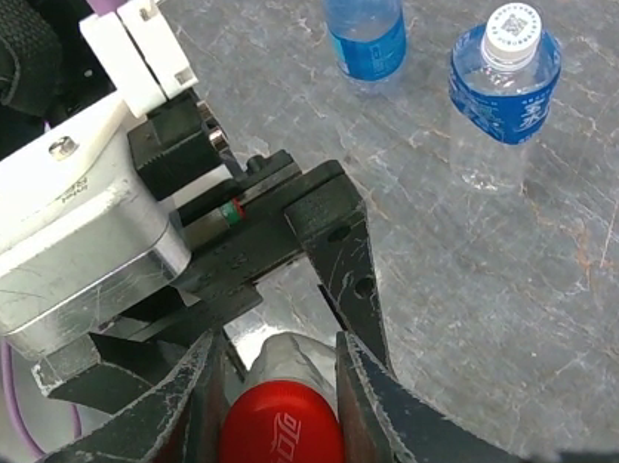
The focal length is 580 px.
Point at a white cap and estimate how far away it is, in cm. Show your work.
Location: (516, 27)
Endpoints: (485, 28), (538, 43)
Apparent size = sqrt((538 - 485)^2 + (43 - 28)^2) = 55 px
Real size: about 3.0 cm
Depth = focal length * real size / apparent size = 580 * 3.0 / 55 = 31.6 cm
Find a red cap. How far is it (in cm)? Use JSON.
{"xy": [282, 454], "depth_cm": 12.0}
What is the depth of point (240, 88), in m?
0.593
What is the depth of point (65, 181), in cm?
11.3
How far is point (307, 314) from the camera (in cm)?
52.9
